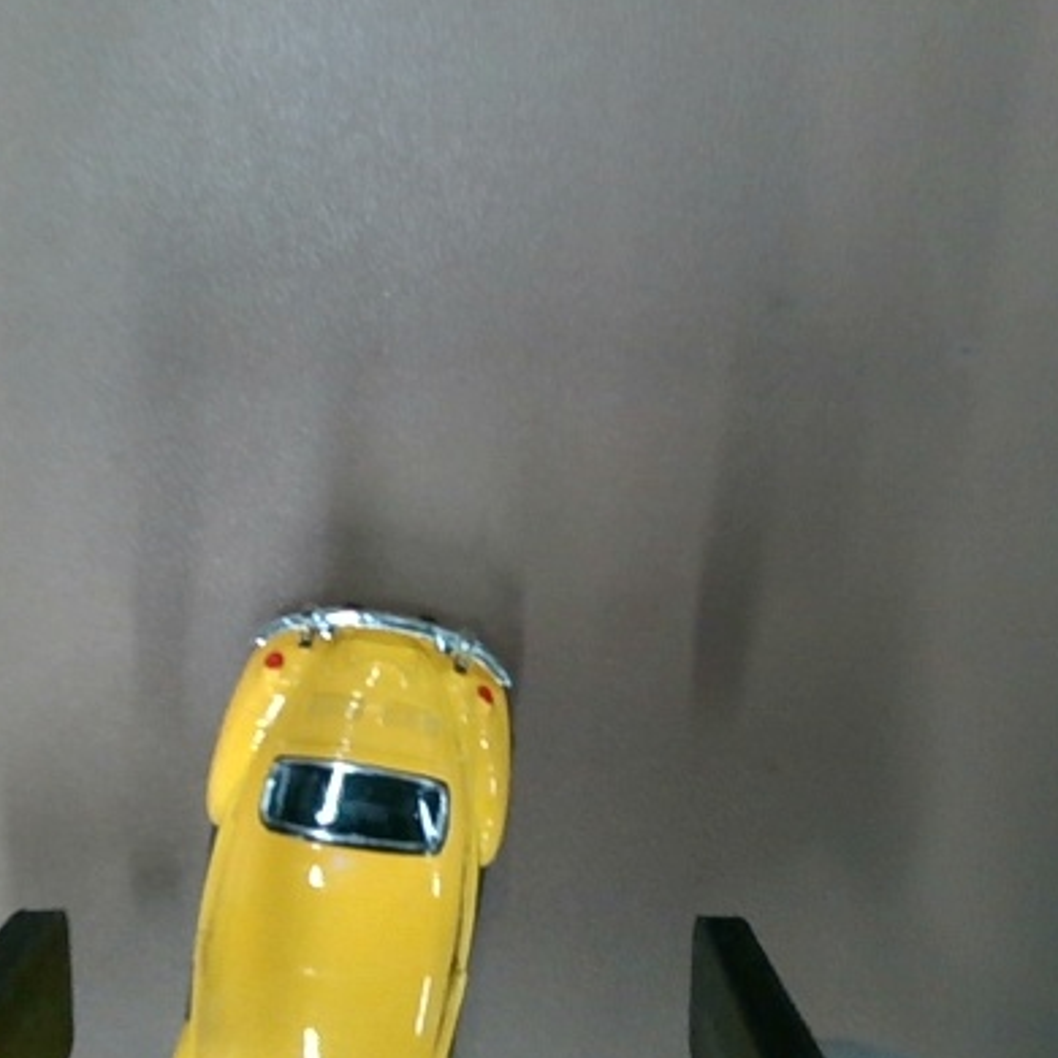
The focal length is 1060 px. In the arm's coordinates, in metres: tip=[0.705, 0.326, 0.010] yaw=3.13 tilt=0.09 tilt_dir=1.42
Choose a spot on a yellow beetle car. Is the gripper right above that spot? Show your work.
Yellow beetle car: pixel (362, 760)
Going straight down, the gripper lands at: (384, 940)
Gap right in the image ≈ 0.000 m
Gap up in the image ≈ 0.034 m
Image right, in the arm's axes = (cos(yaw), sin(yaw)) = (cos(3.13), sin(3.13)) = (-1.000, 0.012)
Image up, in the arm's axes = (-sin(yaw), cos(yaw)) = (-0.012, -1.000)
Move = gap right × image right + gap up × image up = 0.000 × (-1.000, 0.012) + 0.034 × (-0.012, -1.000) = (0.000, -0.034) m
Goal = tip + move = (0.705, 0.326) + (0.000, -0.034) = (0.705, 0.292) m
Length of the move = √(0.000² + (-0.034)²) = 0.034 m
Lined up (within 0.02 m)? 0.034 ≥ 0.02, so no
